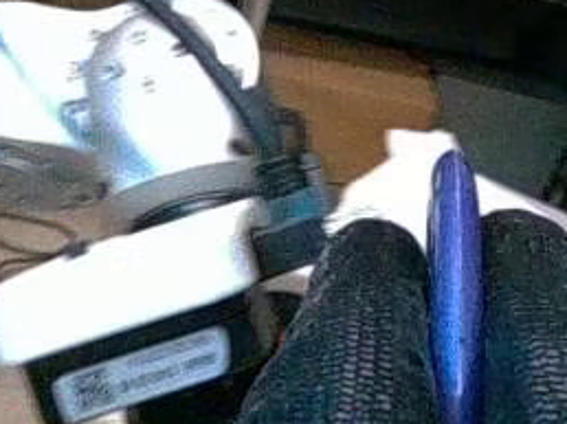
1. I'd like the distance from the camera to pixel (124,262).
177 millimeters
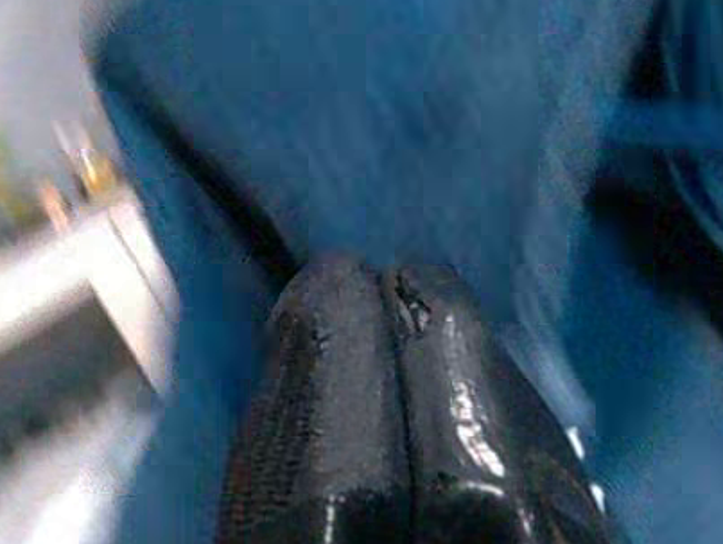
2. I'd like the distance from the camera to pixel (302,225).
109 millimeters
